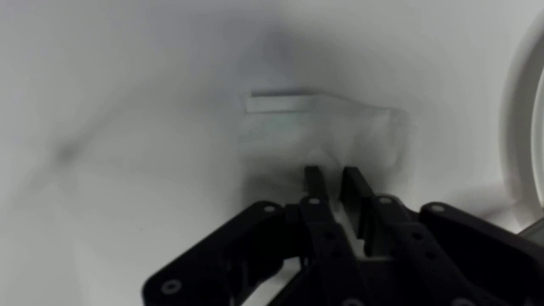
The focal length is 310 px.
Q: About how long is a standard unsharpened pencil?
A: About 19 centimetres
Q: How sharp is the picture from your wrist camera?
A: Blurry and soft
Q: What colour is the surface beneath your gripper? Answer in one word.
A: White
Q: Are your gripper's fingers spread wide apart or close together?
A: My gripper's fingers are close together, nearly shut.
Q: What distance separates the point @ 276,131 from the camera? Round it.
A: Around 18 centimetres.
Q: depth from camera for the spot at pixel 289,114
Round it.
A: Around 18 centimetres.
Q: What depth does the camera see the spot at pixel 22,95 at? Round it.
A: Around 18 centimetres.
